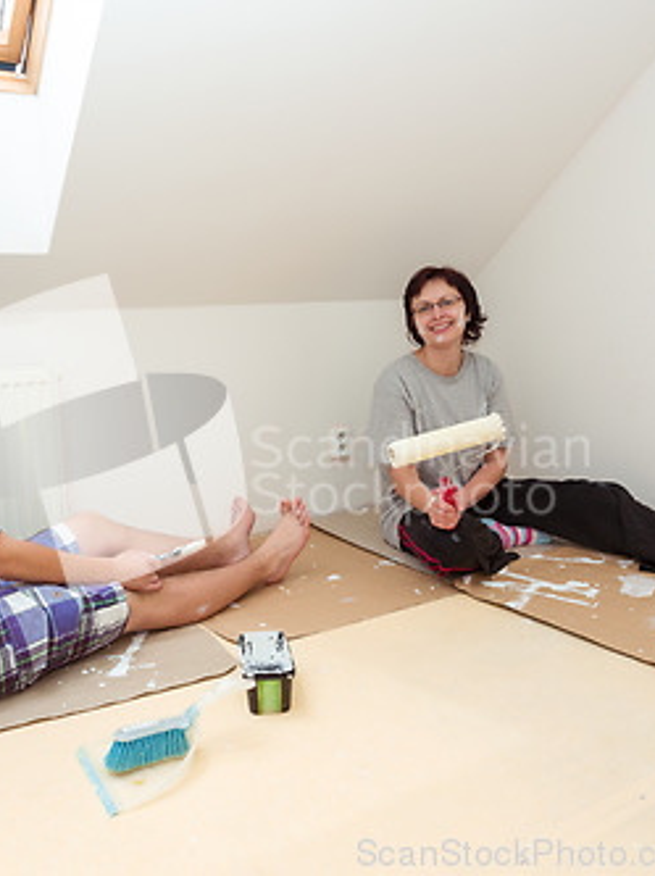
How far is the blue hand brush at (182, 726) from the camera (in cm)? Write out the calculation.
Opposite edges: (106, 751), (240, 682)
True size across the view ~ 23.8 cm
Size in the image = sqrt((240 - 106)**2 + (751 - 682)**2) = 151 px
Focal length ~ 710 px
Depth = focal length * true size / size in the image = 710 * 23.8 / 151 = 111.9 cm
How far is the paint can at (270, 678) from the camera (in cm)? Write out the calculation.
Opposite edges: (264, 631), (272, 713)
True size across the view ~ 14.8 cm
Size in the image = sqrt((272 - 264)**2 + (713 - 631)**2) = 82 px
Depth = focal length * true size / size in the image = 710 * 14.8 / 82 = 128.1 cm
